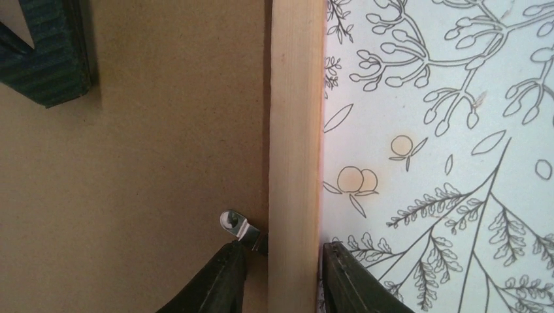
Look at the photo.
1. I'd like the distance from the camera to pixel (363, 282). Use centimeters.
6.3 cm.
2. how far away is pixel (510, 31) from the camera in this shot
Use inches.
3.4 in.
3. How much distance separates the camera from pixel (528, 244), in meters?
0.088 m.
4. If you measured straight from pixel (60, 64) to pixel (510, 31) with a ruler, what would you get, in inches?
5.5 in.
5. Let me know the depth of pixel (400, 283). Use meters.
0.097 m.
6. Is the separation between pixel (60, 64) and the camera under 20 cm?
Yes.
